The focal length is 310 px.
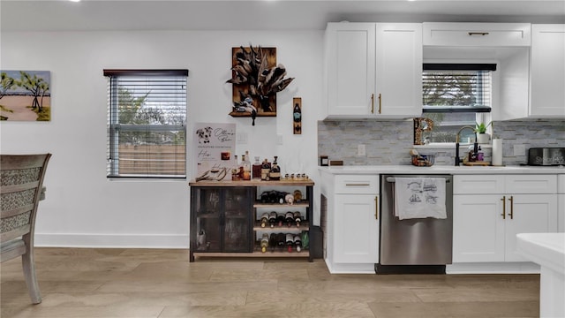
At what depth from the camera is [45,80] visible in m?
3.27

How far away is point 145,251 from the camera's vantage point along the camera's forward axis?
313cm

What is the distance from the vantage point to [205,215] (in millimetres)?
2850

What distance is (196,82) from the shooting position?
3252 millimetres

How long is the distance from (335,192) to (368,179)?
28 cm

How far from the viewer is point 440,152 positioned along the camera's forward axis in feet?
10.5

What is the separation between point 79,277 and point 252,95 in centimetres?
215

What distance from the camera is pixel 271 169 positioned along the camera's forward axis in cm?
299

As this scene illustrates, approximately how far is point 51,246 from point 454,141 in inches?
171

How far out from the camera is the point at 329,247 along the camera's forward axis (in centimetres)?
273

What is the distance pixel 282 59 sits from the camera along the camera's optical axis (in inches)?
127

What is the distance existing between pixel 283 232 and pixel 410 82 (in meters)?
1.86

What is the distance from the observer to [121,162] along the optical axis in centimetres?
334

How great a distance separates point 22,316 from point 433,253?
2.87m

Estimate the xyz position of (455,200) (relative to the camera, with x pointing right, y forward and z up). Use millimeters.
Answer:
(1414, 2559, -344)

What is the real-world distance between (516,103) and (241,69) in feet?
8.71

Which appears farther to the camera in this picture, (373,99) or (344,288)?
(373,99)

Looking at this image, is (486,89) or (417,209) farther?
(486,89)

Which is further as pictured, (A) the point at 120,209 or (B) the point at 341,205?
(A) the point at 120,209

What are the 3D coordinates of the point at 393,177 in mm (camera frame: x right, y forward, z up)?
(890, 2510, -153)

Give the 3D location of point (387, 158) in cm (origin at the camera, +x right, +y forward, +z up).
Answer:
(108, 319, 0)
